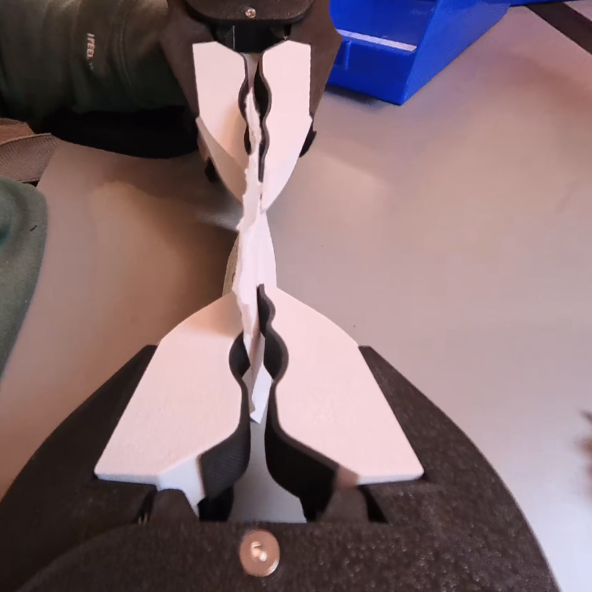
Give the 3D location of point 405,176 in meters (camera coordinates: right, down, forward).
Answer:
(0.083, -0.094, 0.292)

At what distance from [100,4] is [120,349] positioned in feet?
0.931

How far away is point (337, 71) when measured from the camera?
356 millimetres

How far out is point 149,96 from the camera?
29.5 cm

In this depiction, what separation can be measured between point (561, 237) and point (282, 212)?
18.8 centimetres

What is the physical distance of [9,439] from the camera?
0.156m

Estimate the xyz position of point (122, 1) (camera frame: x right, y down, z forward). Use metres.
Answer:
(-0.140, -0.231, 0.268)

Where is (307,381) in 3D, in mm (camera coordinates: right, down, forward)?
(2, 22, 84)

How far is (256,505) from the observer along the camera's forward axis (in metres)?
0.147

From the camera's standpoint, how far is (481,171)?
29.6 centimetres

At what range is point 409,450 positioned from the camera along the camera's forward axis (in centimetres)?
7.0

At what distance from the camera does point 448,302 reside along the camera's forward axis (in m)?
0.218

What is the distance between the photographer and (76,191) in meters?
0.275

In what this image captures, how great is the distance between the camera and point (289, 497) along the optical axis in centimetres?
15.0
